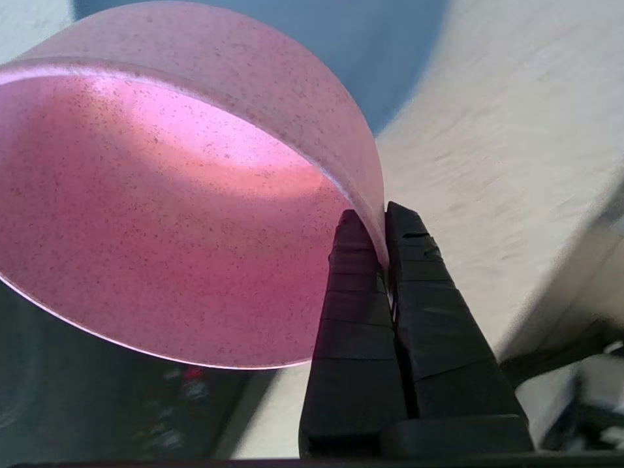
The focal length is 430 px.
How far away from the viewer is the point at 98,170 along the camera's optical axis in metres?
0.165

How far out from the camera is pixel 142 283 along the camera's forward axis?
6.86 inches

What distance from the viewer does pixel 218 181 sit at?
0.183 meters

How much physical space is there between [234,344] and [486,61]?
0.564 feet

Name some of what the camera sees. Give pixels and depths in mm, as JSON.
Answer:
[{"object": "pink bowl", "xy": [139, 215], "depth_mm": 176}]

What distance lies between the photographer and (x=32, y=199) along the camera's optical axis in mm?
147

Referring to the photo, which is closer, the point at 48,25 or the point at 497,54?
the point at 497,54

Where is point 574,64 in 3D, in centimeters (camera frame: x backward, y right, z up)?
(-18.5, 11.9, 7.7)

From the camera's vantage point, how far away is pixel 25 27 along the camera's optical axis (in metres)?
0.284

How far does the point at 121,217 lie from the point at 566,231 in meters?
0.200

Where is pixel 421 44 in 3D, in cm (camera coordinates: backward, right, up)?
(-19.8, 5.2, 9.0)

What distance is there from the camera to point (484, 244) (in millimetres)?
213

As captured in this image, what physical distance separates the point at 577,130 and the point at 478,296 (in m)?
0.093

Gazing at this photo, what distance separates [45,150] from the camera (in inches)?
5.79

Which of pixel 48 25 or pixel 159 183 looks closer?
pixel 159 183

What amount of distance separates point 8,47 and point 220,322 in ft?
0.829

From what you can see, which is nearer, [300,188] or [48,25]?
[300,188]

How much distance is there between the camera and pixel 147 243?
178 mm
